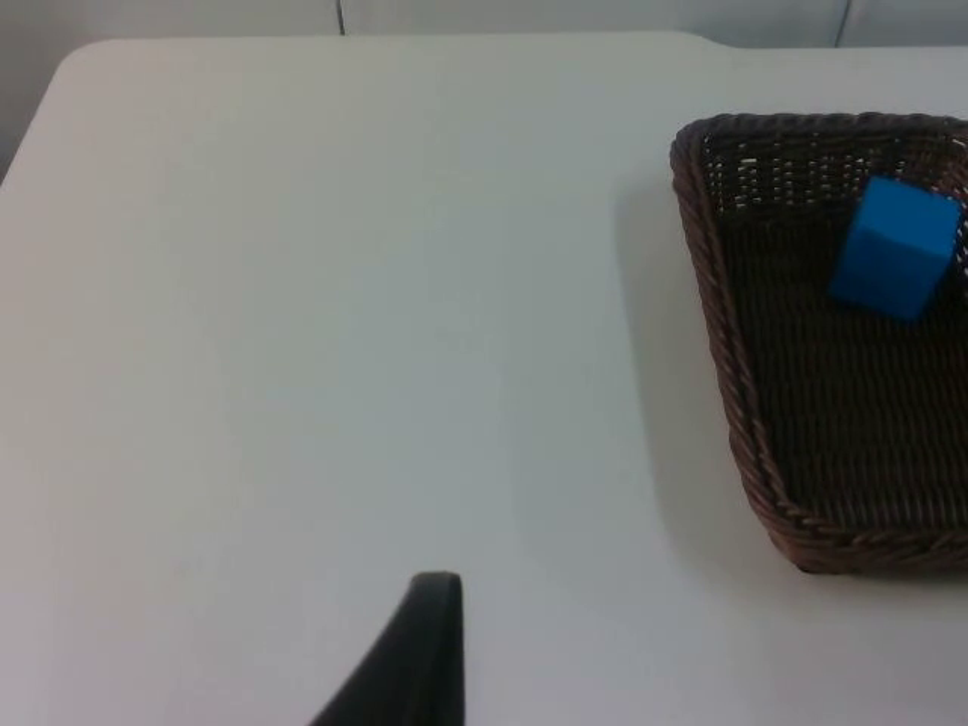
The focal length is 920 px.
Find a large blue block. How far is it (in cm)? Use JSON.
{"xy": [896, 250], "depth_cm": 48.9}
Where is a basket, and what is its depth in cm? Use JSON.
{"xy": [711, 304], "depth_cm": 45.5}
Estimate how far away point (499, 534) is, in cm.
44.9
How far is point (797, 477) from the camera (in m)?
0.459
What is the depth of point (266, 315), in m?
0.543
